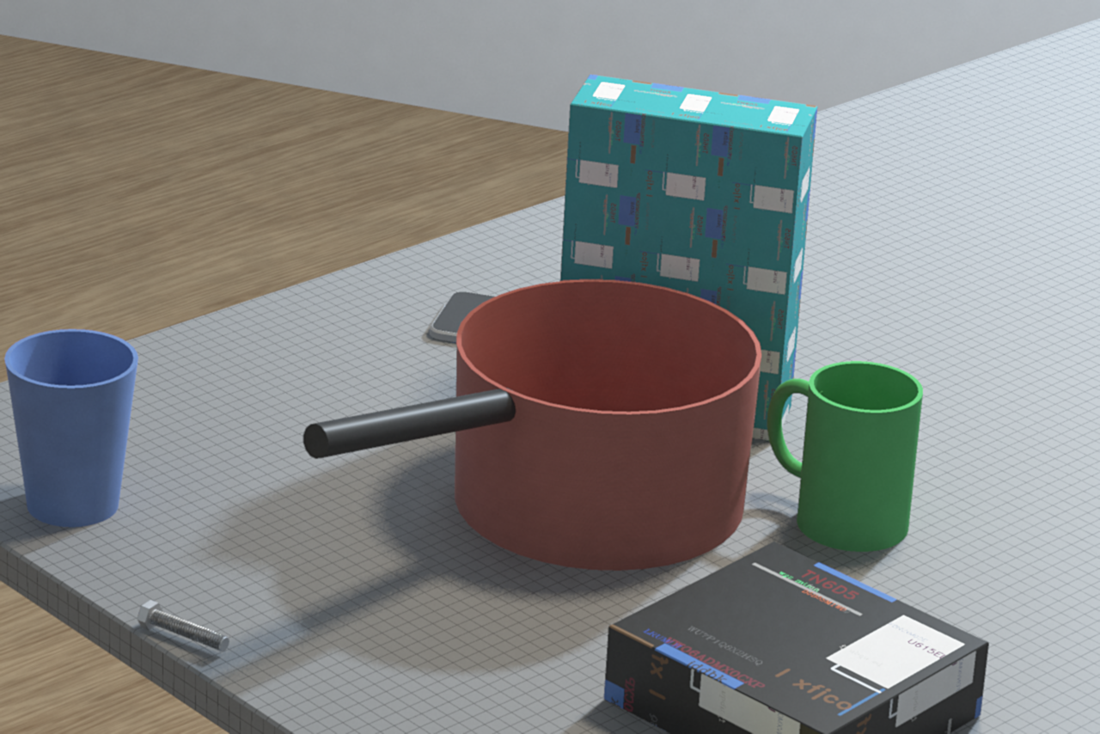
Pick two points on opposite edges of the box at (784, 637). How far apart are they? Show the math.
True size ≈ 22.4 cm
Endpoints: (608, 637), (979, 637)
Apparent size = 979 - 608 = 371 px
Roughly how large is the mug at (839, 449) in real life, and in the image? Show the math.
True size ≈ 12.4 cm
Endpoints: (830, 547), (849, 361)
Apparent size = sqrt((849 - 830)^2 + (547 - 361)^2) = 187 px
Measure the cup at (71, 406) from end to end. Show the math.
True size ≈ 12.9 cm
Endpoints: (71, 329), (71, 526)
Apparent size = 526 - 329 = 197 px
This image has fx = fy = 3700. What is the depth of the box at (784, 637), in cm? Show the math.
Depth = focal length * true size / apparent size = 3700 * 22.4 / 371 = 223.4 cm
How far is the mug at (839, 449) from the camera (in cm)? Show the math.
Depth = focal length * true size / apparent size = 3700 * 12.4 / 187 = 245.3 cm
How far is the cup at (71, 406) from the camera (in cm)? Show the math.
Depth = focal length * true size / apparent size = 3700 * 12.9 / 197 = 242.3 cm
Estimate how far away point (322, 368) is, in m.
2.626
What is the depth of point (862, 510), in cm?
241.0
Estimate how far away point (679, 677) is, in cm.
218.9
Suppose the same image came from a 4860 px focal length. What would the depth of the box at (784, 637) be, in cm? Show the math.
Depth = focal length * true size / apparent size = 4860 * 22.4 / 371 = 293.4 cm
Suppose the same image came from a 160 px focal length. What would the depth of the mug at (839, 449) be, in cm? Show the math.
Depth = focal length * true size / apparent size = 160 * 12.4 / 187 = 10.6 cm
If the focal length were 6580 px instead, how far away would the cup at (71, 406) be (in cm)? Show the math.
Depth = focal length * true size / apparent size = 6580 * 12.9 / 197 = 430.9 cm
